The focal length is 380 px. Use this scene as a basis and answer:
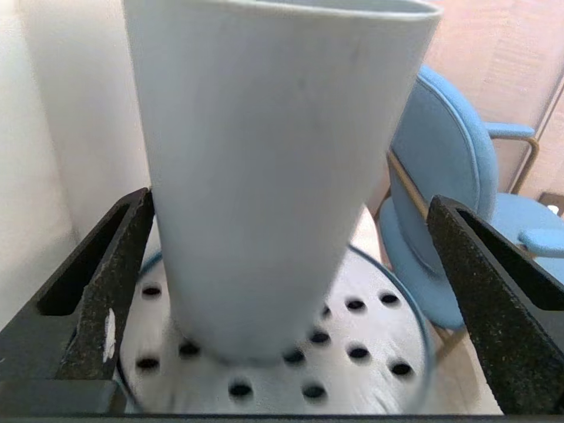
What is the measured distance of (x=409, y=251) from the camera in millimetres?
851

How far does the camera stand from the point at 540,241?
617mm

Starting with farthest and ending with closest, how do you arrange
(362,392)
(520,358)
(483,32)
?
(483,32) → (362,392) → (520,358)

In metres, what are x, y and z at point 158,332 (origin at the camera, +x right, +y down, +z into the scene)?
(-0.053, 0.052, 0.161)

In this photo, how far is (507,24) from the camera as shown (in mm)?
1046

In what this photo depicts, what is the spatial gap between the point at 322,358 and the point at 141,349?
0.242ft

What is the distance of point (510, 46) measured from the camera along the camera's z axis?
1075 mm

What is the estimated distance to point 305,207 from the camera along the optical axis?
4.08 inches

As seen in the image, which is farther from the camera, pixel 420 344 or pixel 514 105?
pixel 514 105

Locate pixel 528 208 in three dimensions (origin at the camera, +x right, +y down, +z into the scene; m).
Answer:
(0.686, -0.009, 1.115)

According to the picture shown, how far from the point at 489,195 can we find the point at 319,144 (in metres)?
0.582

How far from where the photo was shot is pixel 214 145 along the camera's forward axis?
9.1 centimetres

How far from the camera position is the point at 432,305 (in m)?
0.775

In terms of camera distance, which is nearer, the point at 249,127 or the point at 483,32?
the point at 249,127

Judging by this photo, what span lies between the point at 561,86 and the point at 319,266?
4.280 feet

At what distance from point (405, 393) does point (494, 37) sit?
46.79 inches

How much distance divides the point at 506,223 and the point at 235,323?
1.071m

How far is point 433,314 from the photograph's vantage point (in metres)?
0.772

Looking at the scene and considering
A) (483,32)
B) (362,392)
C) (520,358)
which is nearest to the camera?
(520,358)

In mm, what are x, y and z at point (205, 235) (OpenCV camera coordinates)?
(-23, 7, 112)

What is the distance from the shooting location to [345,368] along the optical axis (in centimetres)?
14.4

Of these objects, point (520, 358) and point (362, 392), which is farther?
point (362, 392)

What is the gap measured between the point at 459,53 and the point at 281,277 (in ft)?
3.829
